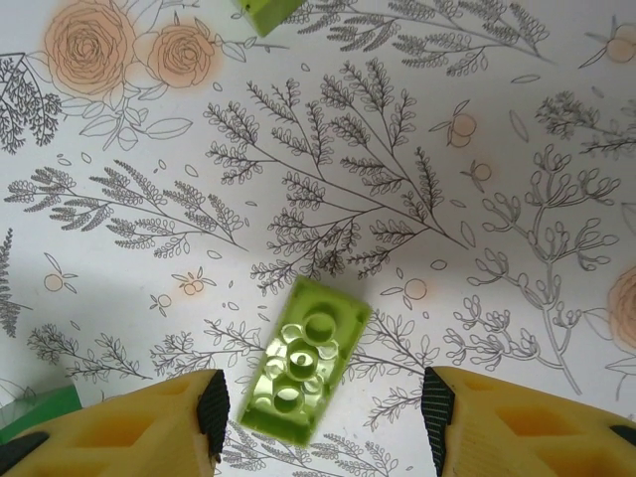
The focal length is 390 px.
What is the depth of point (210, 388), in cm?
8.1
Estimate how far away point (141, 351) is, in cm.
17.2
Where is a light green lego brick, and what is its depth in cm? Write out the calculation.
Location: (321, 325)
Endpoints: (273, 436), (335, 291)
Apparent size = sqrt((335 - 273)**2 + (436 - 291)**2) = 158 px
True size ~ 6.3 cm
Distance from the camera = focal length * true size / apparent size = 390 * 6.3 / 158 = 15.6 cm
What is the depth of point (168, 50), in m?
0.163
